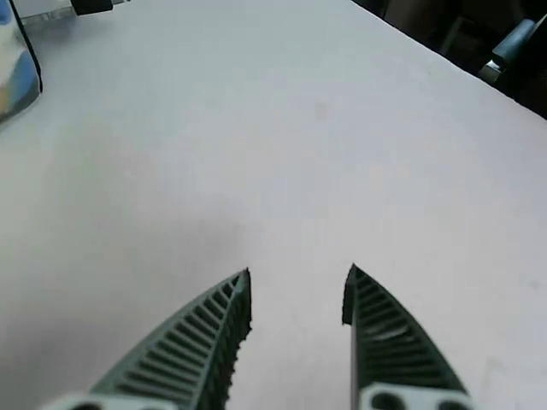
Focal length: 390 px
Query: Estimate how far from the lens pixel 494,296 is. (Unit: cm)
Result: about 24.8cm
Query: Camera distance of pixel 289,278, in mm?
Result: about 235mm
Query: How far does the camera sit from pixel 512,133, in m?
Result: about 0.333m
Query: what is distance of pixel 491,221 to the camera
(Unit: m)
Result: about 0.280m
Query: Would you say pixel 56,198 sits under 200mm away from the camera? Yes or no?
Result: no
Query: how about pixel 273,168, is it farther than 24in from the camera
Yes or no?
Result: no
